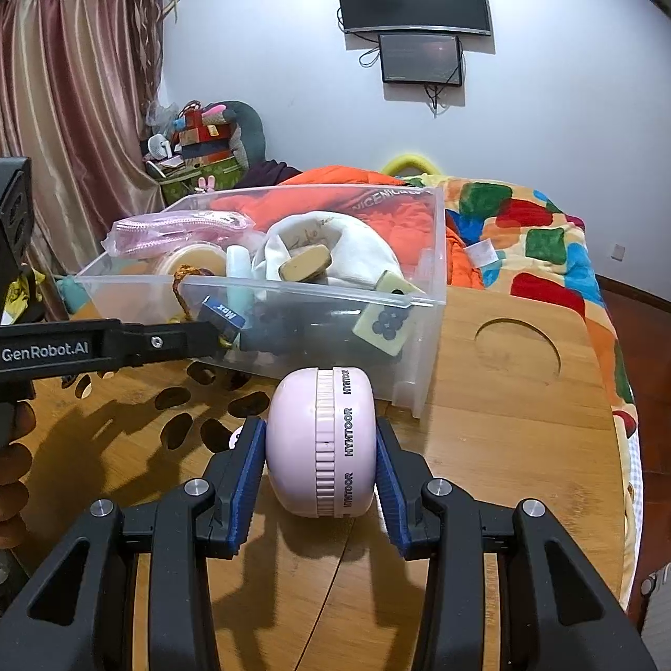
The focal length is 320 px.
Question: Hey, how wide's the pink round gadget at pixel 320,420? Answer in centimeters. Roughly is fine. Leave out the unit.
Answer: 4

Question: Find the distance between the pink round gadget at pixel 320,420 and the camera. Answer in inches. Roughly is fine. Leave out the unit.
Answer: 4

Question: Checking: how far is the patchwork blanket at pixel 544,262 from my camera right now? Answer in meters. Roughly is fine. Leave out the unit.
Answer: 0.51

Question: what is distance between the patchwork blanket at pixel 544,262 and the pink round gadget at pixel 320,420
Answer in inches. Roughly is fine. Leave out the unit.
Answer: 26

